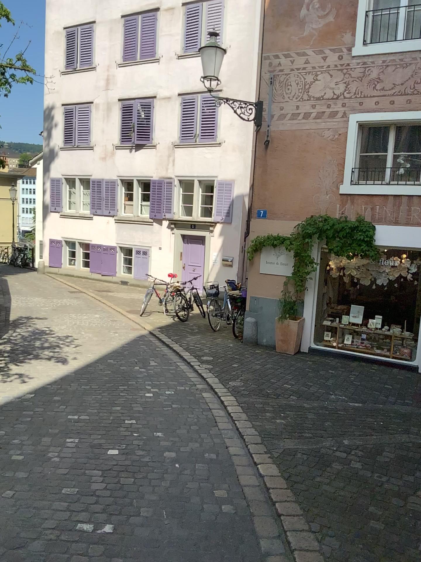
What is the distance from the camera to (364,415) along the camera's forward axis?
484 centimetres

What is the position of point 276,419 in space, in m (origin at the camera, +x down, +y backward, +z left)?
(1.40, -4.67, -0.65)

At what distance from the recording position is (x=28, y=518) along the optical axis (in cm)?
262

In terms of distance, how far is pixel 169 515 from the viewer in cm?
278

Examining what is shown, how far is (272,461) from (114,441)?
1.30 m

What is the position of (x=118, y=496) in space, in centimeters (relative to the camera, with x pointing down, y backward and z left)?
(137, -295, 59)

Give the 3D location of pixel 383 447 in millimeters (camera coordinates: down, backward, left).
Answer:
(1440, -3984, -1474)

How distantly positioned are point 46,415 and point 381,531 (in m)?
3.02

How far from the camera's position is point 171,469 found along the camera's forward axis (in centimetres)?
342

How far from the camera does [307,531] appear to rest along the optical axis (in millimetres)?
2693

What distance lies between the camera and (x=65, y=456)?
3480 mm

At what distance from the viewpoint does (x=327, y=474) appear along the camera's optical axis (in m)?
3.47

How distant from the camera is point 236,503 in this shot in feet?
9.88

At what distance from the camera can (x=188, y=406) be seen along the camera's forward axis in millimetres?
4977
